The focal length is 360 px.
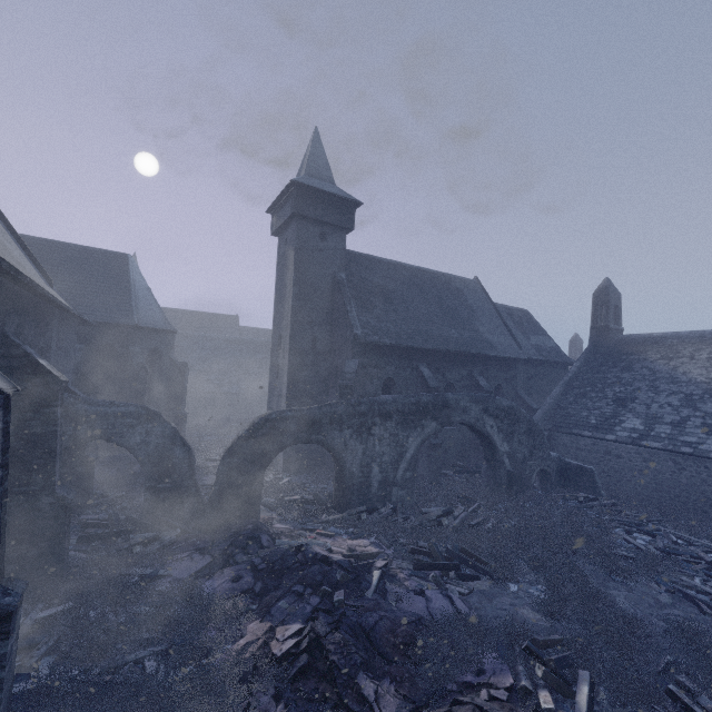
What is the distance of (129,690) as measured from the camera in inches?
218

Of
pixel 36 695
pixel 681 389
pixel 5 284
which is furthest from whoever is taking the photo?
pixel 681 389

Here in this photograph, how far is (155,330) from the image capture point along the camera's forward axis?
70.5 ft

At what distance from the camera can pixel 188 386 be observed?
34.8m

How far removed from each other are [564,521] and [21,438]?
1697 centimetres

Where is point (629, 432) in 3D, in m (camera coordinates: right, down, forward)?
(13.99, 3.90, 18.23)

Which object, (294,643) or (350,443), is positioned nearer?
(294,643)

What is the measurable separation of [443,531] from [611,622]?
510 cm

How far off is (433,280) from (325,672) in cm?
2267

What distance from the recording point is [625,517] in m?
14.8

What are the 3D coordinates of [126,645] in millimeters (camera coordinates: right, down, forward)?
(-4230, 5336, 6555)

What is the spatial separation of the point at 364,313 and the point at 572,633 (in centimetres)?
1486

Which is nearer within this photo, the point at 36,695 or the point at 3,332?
the point at 36,695

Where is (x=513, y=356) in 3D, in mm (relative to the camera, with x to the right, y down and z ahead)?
(10295, 36, 23281)

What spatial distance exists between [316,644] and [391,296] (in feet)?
58.0

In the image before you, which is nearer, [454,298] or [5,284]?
[5,284]

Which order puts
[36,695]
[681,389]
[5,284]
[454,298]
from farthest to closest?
[454,298] > [681,389] > [5,284] > [36,695]

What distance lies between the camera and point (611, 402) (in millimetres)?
20344

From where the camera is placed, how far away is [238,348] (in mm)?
41656

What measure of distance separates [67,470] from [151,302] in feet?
43.5

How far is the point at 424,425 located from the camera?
48.2 feet

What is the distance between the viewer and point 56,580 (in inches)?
324

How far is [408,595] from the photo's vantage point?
28.1ft
